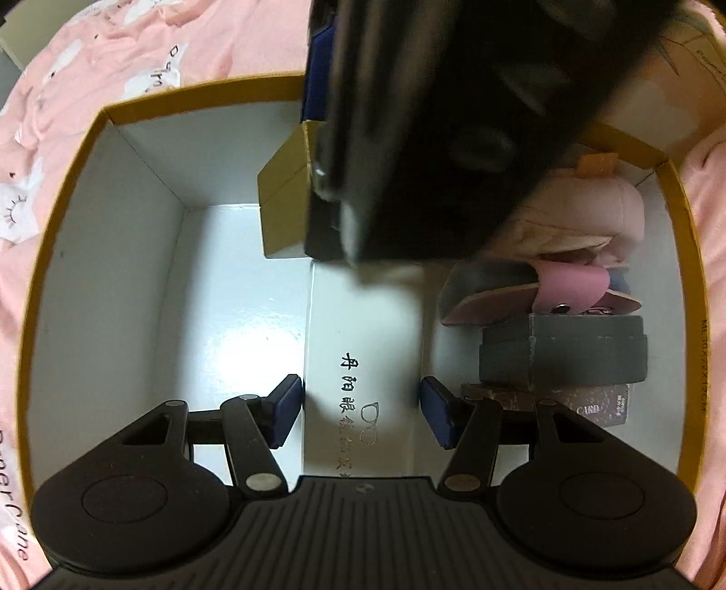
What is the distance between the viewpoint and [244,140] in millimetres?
167

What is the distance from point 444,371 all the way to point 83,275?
211 millimetres

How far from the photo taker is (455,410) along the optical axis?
103 mm

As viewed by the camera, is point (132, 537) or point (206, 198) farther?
point (206, 198)

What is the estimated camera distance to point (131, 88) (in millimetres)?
270

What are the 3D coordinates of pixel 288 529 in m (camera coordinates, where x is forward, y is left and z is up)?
(0.048, 0.013, -0.039)

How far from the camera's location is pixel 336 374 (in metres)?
0.138

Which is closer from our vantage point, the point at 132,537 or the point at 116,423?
the point at 132,537

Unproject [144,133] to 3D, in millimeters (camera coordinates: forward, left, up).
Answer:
(149, 130, 100)

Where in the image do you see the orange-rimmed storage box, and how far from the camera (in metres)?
(105,254), 0.155 metres

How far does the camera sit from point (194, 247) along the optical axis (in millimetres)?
207

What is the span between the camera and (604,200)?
0.115m

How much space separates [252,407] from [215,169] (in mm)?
166

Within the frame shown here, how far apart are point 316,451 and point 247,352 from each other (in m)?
0.082

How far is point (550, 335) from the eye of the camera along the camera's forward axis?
0.393 ft

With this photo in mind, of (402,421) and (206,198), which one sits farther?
(206,198)

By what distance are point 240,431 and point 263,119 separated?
14.7 centimetres

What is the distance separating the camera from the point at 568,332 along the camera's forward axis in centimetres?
12.0
